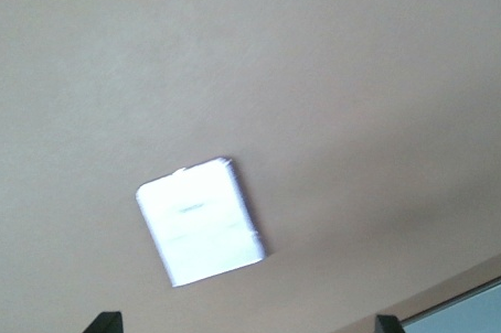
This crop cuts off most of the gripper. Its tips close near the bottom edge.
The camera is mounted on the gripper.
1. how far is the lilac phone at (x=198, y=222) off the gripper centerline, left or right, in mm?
Left by 52 mm.
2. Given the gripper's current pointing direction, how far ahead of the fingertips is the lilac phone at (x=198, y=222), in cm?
17 cm.
